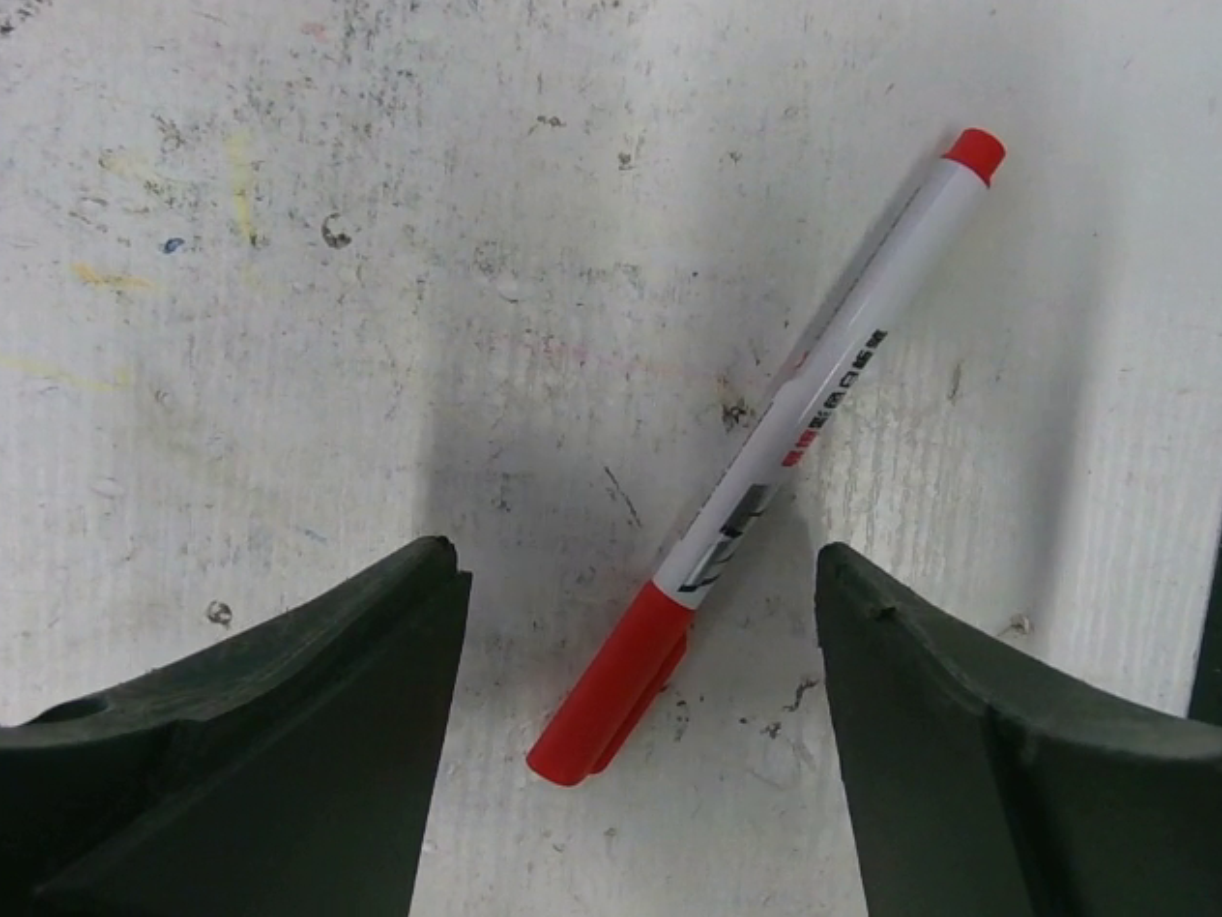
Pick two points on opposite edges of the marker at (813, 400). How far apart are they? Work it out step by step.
True span ≈ 14.3 cm
Edge pixels: (553, 781), (994, 138)
Apparent span = √((994 - 553)² + (781 - 138)²) = 780 px
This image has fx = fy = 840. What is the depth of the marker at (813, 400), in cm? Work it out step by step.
Distance from the camera = focal length · true span / apparent span = 840 · 14.3 / 780 = 15.4 cm
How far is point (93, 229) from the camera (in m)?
0.156
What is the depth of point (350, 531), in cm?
16.2
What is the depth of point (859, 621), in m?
0.112
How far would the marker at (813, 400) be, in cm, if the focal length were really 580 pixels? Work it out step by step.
Distance from the camera = focal length · true span / apparent span = 580 · 14.3 / 780 = 10.6 cm
